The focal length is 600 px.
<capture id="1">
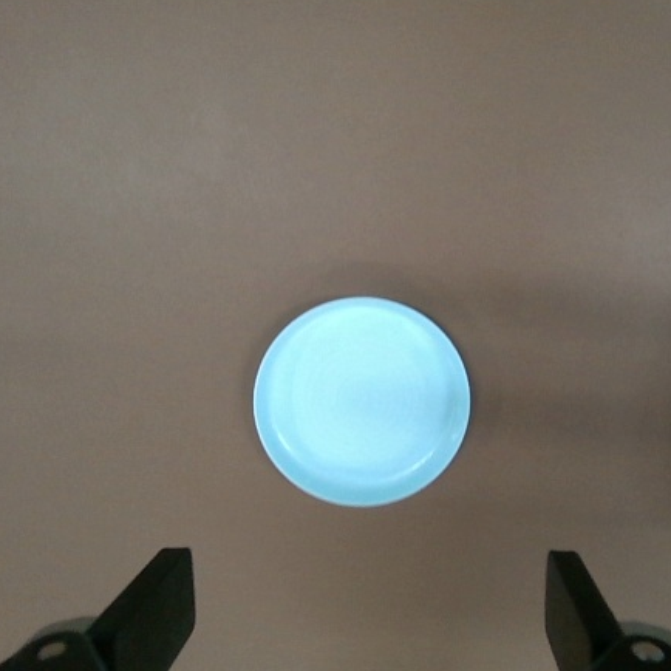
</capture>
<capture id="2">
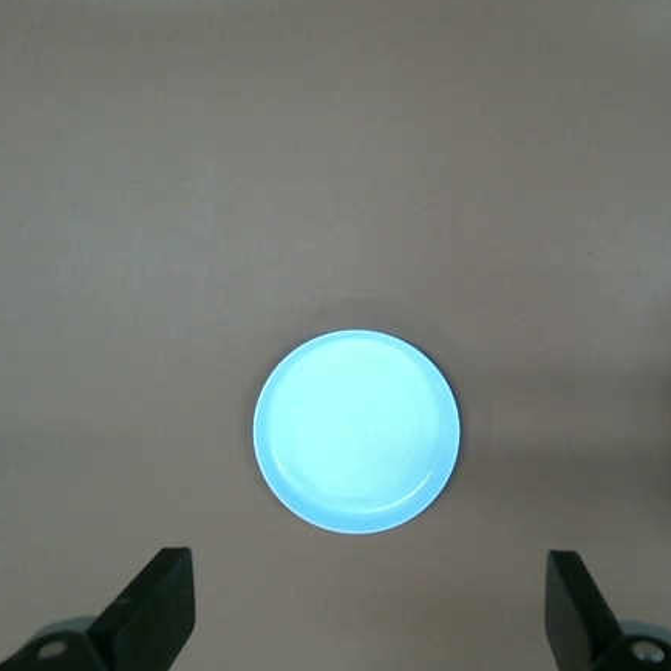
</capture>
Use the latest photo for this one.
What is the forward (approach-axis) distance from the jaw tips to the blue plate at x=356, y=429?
385 mm
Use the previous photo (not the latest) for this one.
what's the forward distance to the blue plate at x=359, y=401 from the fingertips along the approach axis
365 mm
